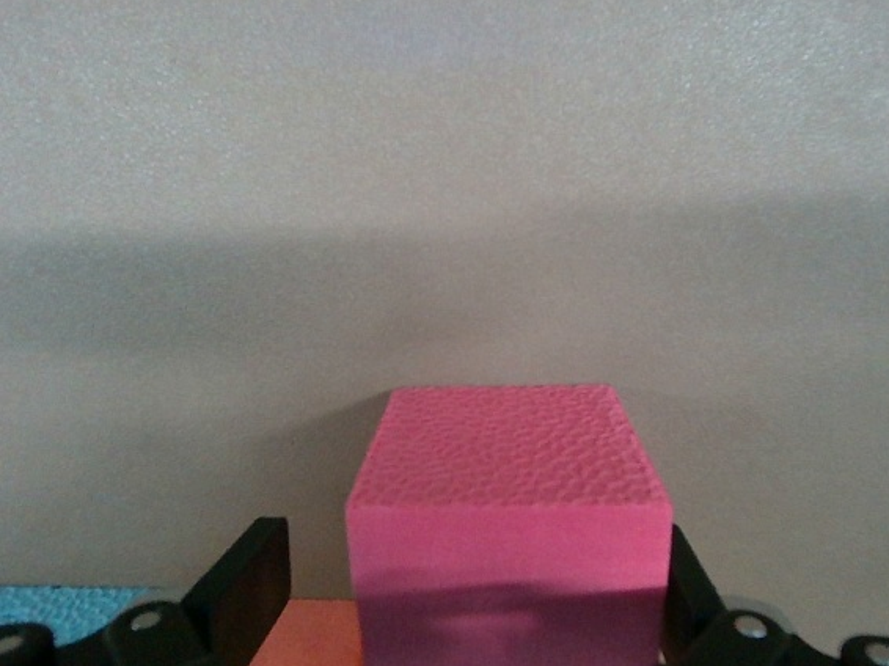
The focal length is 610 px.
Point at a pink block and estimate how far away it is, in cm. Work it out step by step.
Pixel: (508, 512)
Opposite edges: (349, 539), (668, 539)
Span in pixels = 668 − 349 = 319 px
Real span ≈ 6.1 cm
Distance from the camera = focal length × real span ÷ span in pixels = 610 × 6.1 ÷ 319 = 11.7 cm
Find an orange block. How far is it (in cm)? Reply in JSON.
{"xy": [308, 655], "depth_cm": 15.9}
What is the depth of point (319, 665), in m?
0.157
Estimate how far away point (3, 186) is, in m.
0.148
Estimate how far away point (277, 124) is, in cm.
14.7
